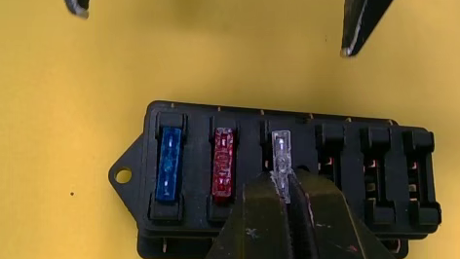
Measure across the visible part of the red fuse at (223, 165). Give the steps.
True size ≈ 2.1 cm
Opposite edges: (222, 202), (225, 128)
Size in the image = √((225 − 222)² + (202 − 128)²) = 74 px
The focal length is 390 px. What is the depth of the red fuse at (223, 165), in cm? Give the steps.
Depth = focal length × true size / size in the image = 390 × 2.1 / 74 = 11.1 cm
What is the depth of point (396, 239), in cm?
12.3
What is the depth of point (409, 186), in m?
0.125
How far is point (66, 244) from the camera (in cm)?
11.7
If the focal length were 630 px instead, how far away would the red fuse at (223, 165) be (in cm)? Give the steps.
Depth = focal length × true size / size in the image = 630 × 2.1 / 74 = 17.9 cm
